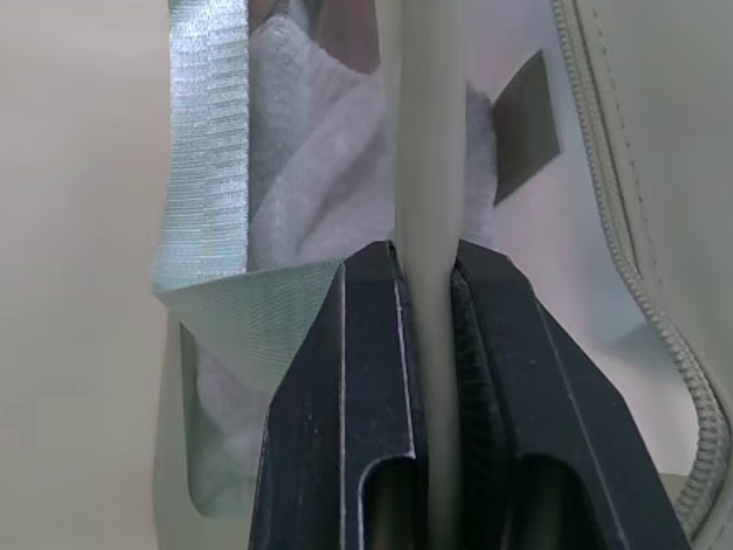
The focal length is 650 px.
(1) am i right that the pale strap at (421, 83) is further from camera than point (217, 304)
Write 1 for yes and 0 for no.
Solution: 0
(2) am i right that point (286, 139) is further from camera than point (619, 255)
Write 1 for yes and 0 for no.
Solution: 1
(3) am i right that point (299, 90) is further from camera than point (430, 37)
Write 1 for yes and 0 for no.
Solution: 1
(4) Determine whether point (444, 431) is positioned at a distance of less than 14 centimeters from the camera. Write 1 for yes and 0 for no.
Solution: 1
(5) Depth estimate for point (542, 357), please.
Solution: It's about 6.6 centimeters away.
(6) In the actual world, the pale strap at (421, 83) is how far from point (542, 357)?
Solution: About 3.7 centimeters apart.
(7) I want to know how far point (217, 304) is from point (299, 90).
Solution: Somewhere around 5.9 centimeters.
